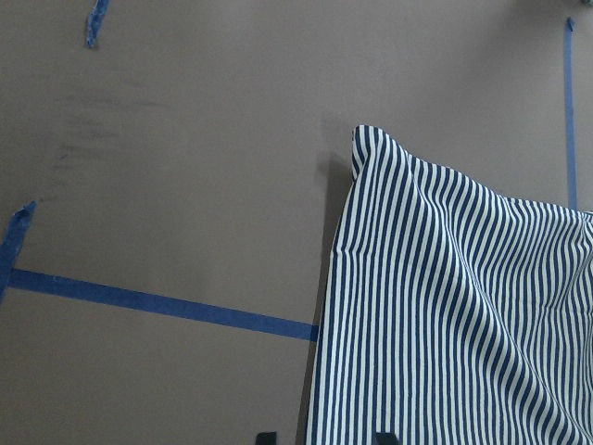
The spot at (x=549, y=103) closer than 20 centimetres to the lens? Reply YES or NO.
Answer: NO.
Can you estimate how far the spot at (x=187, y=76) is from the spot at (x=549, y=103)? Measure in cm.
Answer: Close to 32.2 centimetres.
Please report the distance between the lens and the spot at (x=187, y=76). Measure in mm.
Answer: Close to 284 millimetres.
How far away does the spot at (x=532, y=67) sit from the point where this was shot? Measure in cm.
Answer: The depth is 39.6 centimetres.
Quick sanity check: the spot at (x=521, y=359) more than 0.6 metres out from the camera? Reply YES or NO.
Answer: NO.
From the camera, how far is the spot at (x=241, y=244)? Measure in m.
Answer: Roughly 0.269 metres.
